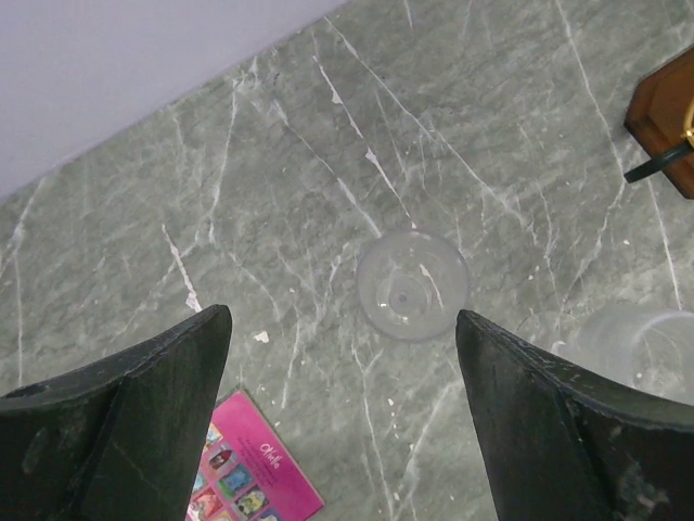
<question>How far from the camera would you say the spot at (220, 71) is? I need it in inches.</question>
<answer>17.8</answer>
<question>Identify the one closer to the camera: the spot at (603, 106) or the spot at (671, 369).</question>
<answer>spot at (671, 369)</answer>
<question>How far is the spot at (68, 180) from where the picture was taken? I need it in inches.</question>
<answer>17.9</answer>
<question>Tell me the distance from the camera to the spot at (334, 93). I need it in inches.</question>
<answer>17.2</answer>
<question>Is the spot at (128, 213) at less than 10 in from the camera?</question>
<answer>No.</answer>
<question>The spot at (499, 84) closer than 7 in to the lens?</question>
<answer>No.</answer>
